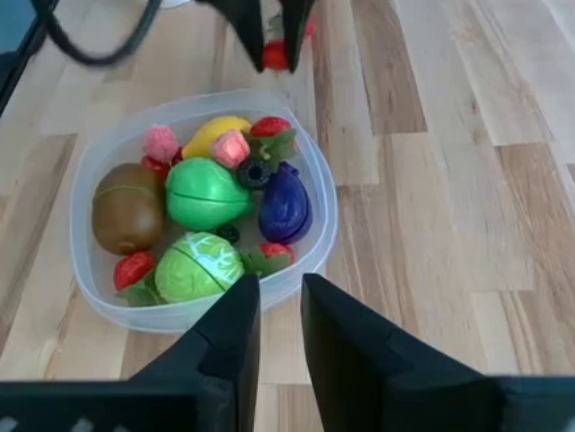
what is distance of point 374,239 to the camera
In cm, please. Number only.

30.3

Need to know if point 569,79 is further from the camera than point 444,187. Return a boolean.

true

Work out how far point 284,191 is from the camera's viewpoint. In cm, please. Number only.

28.4

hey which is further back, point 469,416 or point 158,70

point 158,70

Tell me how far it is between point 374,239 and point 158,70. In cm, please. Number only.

27.9

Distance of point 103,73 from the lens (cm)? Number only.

43.0

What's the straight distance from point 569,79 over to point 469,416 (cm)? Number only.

41.5

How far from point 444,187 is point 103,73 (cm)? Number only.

34.6

